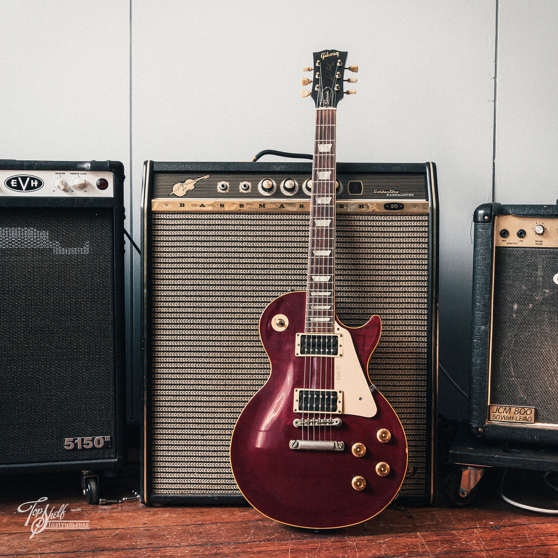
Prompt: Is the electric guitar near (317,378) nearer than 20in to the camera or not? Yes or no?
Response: No

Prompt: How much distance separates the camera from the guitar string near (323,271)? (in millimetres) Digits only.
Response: 1303

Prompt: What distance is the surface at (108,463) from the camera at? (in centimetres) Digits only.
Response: 134.3

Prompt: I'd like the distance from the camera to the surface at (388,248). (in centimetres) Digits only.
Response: 135.8

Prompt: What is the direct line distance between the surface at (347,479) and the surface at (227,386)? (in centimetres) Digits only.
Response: 32.5

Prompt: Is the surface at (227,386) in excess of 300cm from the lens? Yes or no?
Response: No

